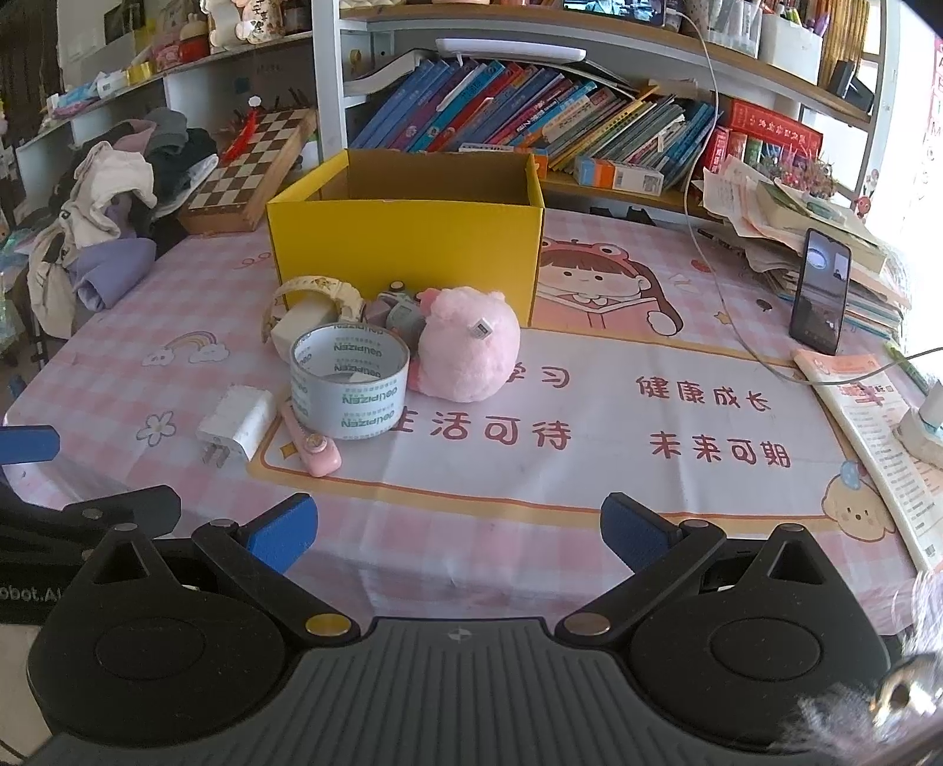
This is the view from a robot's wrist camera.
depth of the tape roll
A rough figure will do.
26 cm
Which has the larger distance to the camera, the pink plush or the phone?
the phone
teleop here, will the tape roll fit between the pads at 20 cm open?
yep
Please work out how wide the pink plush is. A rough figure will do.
7 cm
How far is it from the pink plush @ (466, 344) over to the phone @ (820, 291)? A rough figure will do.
47 cm
